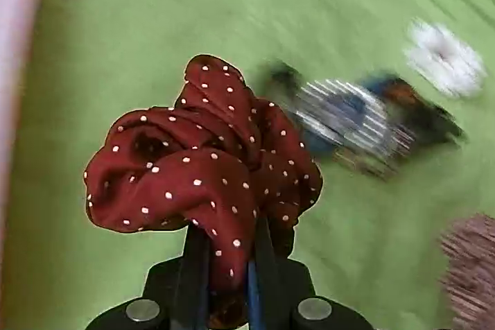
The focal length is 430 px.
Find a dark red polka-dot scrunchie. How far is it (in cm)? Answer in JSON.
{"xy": [218, 160], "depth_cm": 10.9}
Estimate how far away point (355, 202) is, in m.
0.287
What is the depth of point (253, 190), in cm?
11.7
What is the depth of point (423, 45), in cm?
40.4
